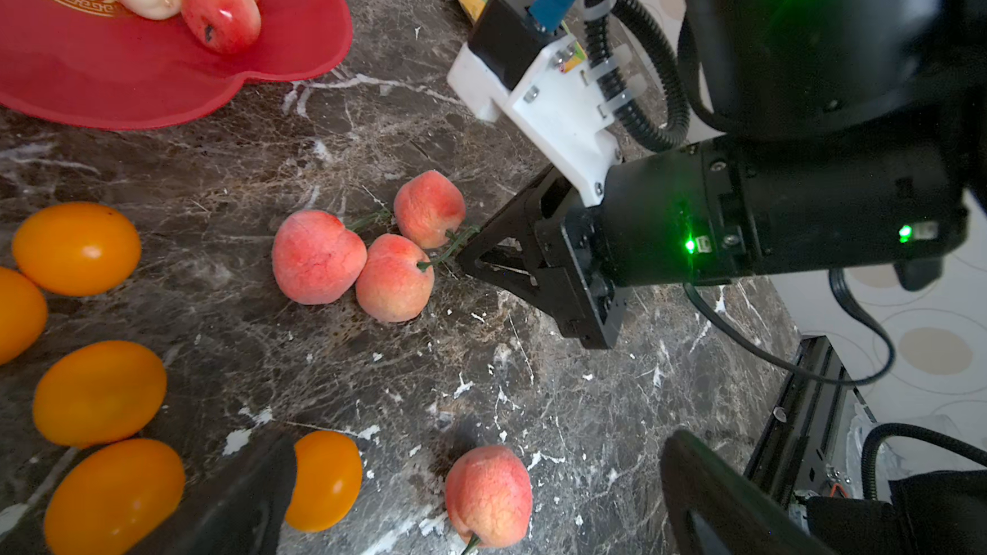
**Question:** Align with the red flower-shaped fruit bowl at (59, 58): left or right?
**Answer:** My answer: left.

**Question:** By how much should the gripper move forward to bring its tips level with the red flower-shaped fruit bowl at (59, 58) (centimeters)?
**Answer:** I'd say 13.0 cm.

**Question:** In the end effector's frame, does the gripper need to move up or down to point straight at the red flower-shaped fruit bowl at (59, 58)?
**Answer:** Shift up.

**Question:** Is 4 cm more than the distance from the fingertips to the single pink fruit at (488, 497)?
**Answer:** No.

